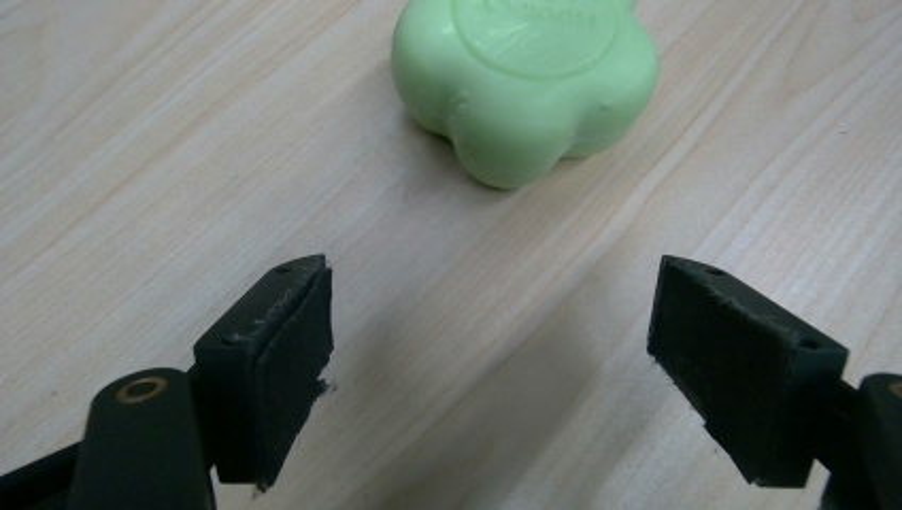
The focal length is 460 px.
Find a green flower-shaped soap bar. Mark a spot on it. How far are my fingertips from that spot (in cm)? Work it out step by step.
Where the fingertips would meet: at (490, 285), depth ≈ 11.4 cm
Green flower-shaped soap bar: at (528, 73), depth ≈ 10.2 cm
Forward = object depth − fingertip depth = 10.2 − 11.4 = -1.2 cm
Right of the fingertips ≈ 0.7 cm
Down from the fingertips ≈ -4.8 cm
Straight-line distance = √(forward² + right² + down²) = √((-1.2)² + 0.7² + (-4.8)²) = 5.0 cm
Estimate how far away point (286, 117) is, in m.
0.137
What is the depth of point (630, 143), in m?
0.138
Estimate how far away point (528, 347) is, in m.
0.123
